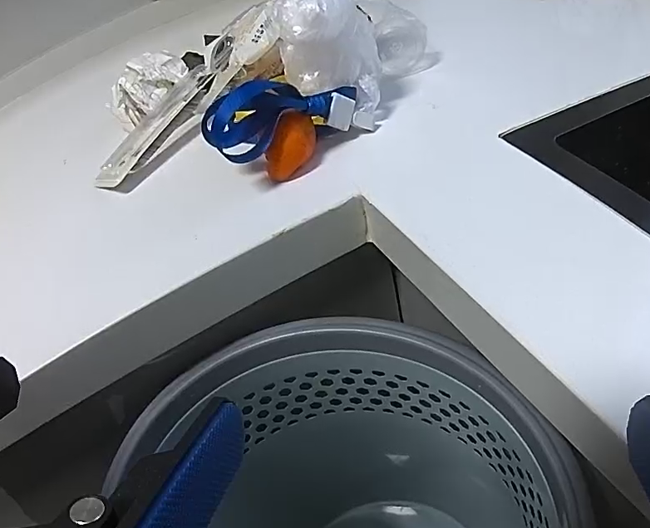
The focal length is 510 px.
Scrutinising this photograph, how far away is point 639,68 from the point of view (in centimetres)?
34.0

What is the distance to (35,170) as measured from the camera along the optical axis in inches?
16.57

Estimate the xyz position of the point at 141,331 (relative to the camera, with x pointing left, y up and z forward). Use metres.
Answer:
(0.101, -0.035, 0.264)

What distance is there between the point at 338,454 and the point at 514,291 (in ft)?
0.72

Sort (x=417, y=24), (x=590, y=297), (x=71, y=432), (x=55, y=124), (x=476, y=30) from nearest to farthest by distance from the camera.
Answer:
(x=590, y=297) < (x=71, y=432) < (x=417, y=24) < (x=476, y=30) < (x=55, y=124)

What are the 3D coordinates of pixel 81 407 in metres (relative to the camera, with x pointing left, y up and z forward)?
(0.150, -0.082, 0.275)

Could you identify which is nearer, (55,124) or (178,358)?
(178,358)

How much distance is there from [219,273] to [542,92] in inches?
9.95

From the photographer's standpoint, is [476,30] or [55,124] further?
[55,124]

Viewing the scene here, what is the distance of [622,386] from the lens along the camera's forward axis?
165mm

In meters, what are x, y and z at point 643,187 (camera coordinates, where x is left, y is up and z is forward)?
(-0.260, 0.067, 0.361)

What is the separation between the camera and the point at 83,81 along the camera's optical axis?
1.902 feet

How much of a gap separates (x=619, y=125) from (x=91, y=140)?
439mm

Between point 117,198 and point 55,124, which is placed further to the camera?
point 55,124

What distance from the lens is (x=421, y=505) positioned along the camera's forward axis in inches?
14.74

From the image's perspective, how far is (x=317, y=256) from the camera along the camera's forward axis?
293mm

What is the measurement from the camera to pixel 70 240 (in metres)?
0.32

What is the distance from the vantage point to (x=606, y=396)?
16.5 centimetres

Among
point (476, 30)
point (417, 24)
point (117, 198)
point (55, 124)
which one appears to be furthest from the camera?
point (55, 124)

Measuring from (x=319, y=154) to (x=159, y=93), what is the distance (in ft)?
0.55

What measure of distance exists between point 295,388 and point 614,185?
233 mm

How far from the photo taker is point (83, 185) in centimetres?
36.7

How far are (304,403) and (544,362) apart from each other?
0.646 feet
